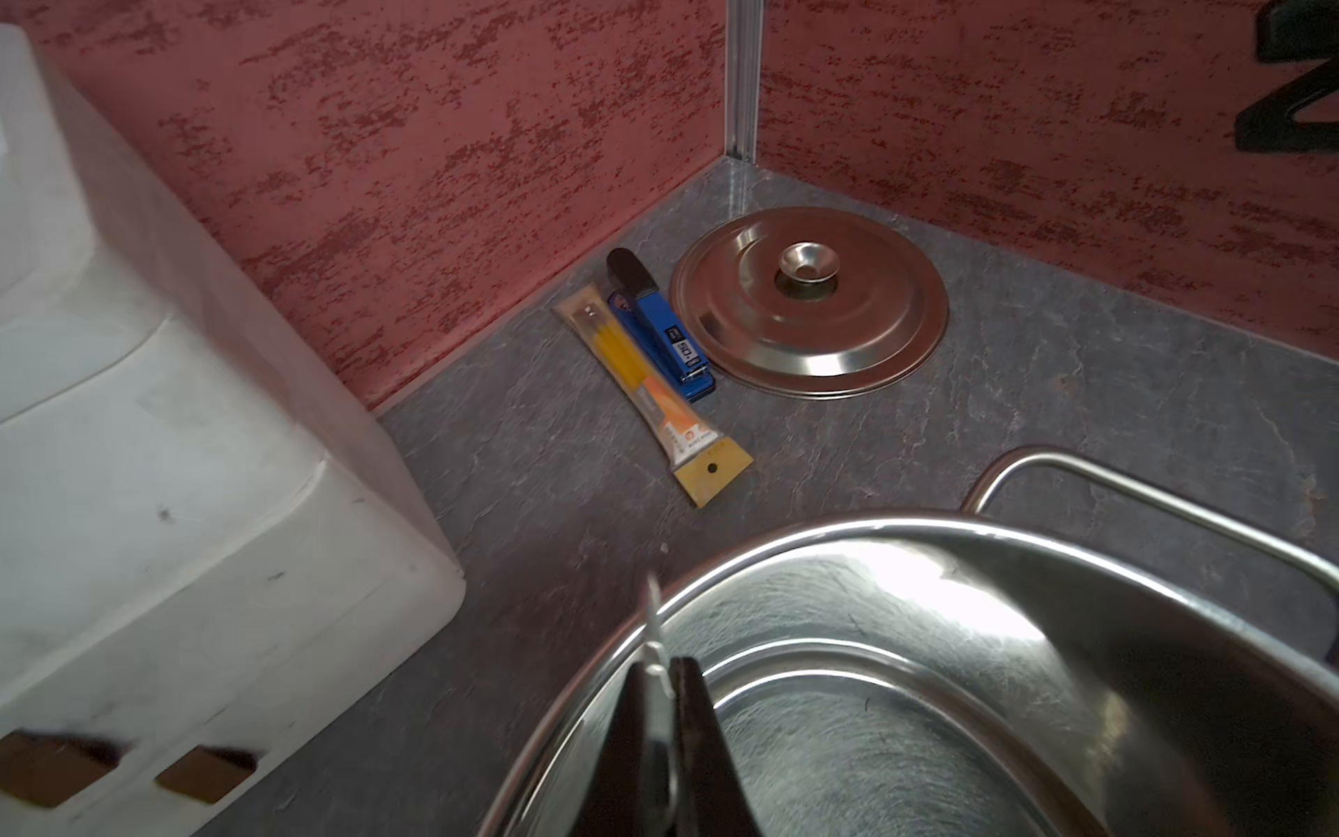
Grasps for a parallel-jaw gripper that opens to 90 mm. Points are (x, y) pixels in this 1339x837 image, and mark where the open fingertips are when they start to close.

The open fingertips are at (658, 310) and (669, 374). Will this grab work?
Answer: No

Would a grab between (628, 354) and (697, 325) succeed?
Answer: Yes

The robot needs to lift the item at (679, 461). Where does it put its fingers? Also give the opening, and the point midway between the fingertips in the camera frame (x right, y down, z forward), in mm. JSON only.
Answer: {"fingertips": [[616, 395], [718, 370]], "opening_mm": 89, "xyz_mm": [3, -26, 403]}

